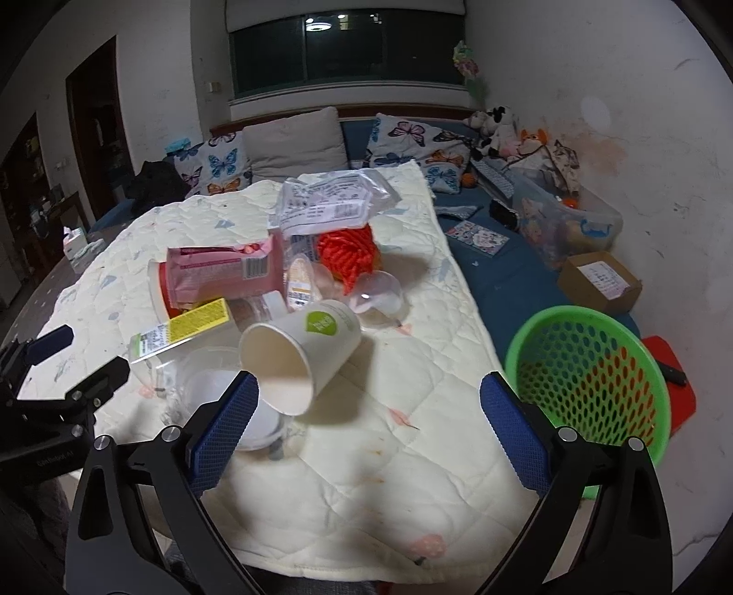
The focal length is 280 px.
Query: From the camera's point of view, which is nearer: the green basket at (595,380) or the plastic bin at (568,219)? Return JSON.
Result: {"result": "green basket"}
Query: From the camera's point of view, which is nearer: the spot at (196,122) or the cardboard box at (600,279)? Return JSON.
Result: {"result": "cardboard box at (600,279)"}
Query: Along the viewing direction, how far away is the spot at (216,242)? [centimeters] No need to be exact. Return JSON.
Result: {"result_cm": 43}
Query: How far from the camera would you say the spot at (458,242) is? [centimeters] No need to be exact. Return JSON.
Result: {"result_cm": 97}
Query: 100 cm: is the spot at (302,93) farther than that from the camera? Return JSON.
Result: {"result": true}
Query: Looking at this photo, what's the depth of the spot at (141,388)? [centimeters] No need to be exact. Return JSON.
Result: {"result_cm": 21}
